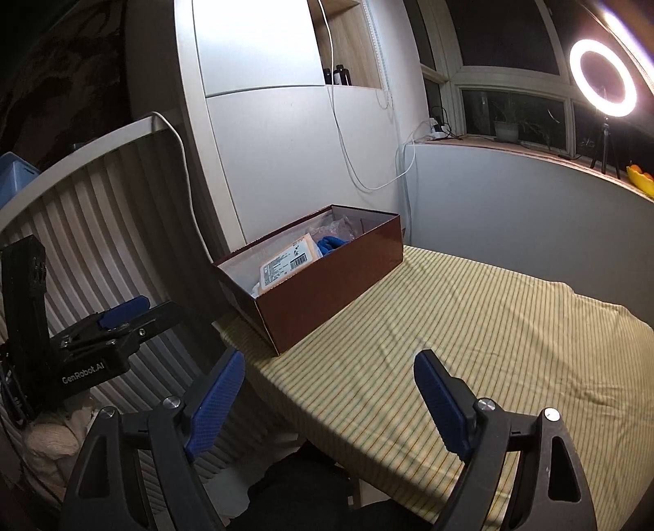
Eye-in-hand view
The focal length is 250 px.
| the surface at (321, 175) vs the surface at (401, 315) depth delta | 19 cm. |
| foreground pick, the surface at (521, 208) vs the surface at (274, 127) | The surface at (274, 127). |
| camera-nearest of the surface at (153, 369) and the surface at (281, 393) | The surface at (281, 393). |
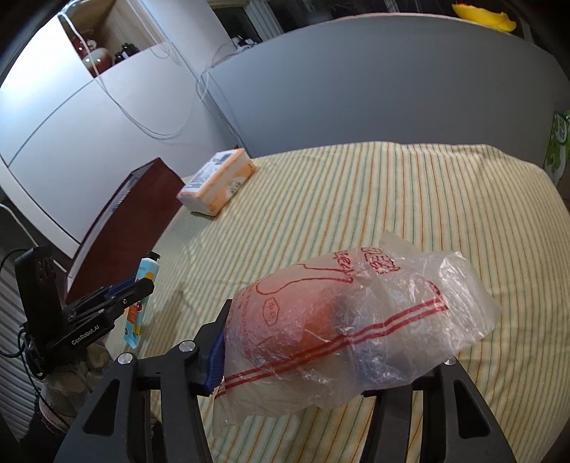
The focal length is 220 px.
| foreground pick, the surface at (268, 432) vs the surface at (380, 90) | The surface at (268, 432). |
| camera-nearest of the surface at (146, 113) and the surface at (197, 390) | The surface at (197, 390). |
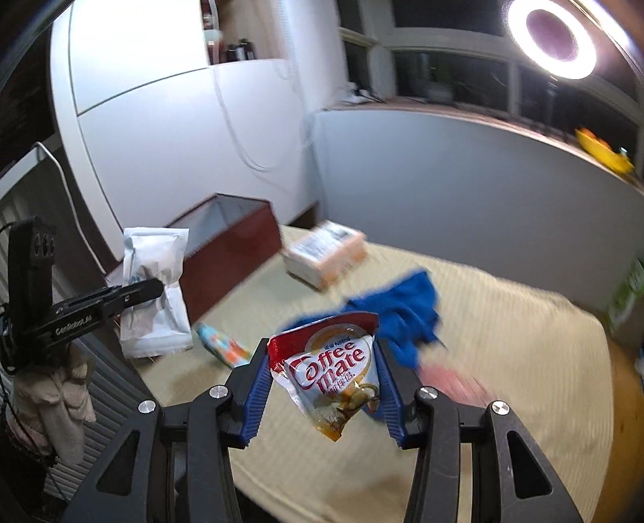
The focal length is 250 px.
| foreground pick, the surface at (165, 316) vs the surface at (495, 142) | The surface at (165, 316). |
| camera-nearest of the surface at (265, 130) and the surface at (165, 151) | The surface at (165, 151). |
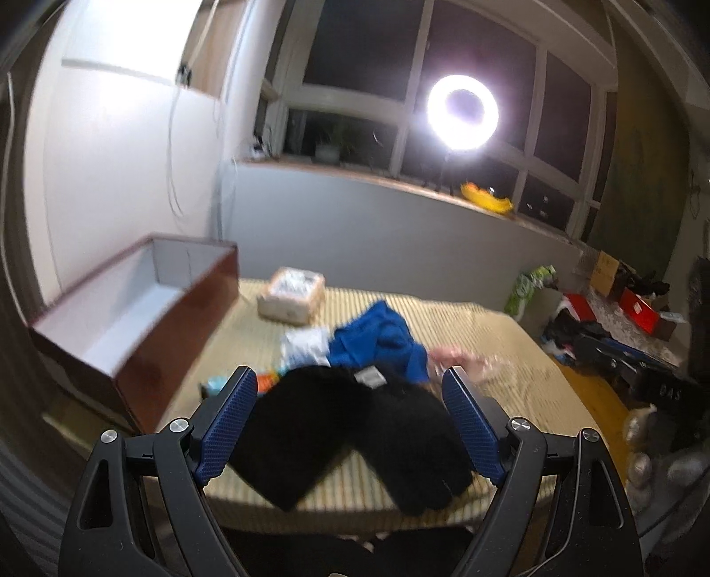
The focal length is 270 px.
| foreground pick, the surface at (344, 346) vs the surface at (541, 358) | The surface at (344, 346). |
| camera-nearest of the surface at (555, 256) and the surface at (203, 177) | The surface at (203, 177). |
